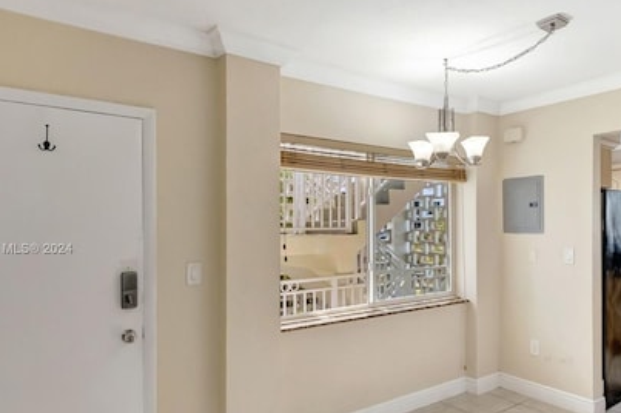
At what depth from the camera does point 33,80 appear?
2298 millimetres

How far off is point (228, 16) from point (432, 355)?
9.12 feet

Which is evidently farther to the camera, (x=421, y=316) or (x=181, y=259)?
(x=421, y=316)

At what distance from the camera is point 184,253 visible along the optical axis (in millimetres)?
2564

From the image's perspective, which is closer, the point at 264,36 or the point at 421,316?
the point at 264,36

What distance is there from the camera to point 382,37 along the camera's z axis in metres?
2.62

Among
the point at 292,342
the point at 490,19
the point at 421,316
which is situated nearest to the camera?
the point at 490,19

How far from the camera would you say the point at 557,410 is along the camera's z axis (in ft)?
10.5

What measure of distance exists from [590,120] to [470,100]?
93cm

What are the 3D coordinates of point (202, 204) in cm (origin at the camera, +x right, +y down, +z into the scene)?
(-58, 0, 264)

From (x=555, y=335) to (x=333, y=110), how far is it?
97.1 inches

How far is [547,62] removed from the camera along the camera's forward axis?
2.86 m

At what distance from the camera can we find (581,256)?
3218mm

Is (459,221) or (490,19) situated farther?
(459,221)

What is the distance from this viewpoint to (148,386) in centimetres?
240

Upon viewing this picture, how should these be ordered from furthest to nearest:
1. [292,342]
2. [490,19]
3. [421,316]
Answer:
[421,316]
[292,342]
[490,19]

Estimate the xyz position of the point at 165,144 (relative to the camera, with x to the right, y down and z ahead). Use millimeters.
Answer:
(-744, -317, 2562)

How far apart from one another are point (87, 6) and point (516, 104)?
3061 mm

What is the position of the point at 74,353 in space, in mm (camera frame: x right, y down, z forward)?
(-1105, 709, 2268)

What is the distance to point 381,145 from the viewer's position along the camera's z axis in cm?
340

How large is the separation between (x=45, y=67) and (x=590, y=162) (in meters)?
3.41

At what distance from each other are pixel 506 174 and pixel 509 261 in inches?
29.5

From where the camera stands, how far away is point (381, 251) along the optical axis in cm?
351
